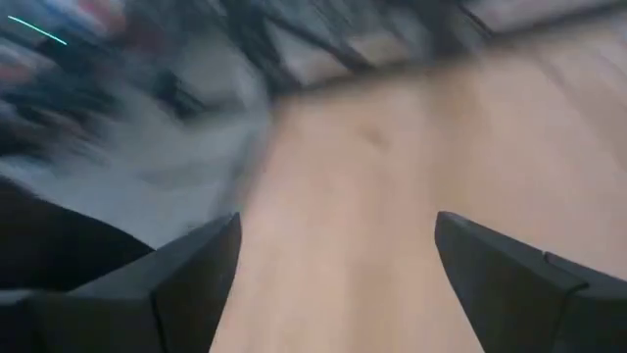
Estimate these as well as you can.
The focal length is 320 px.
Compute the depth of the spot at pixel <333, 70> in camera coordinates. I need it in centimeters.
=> 62.3 cm
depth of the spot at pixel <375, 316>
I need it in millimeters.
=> 286 mm
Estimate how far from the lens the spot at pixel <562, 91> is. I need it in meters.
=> 0.398 m
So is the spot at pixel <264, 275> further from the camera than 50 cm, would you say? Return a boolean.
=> False
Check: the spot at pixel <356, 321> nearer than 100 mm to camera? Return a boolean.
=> False
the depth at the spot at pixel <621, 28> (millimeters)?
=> 437 mm
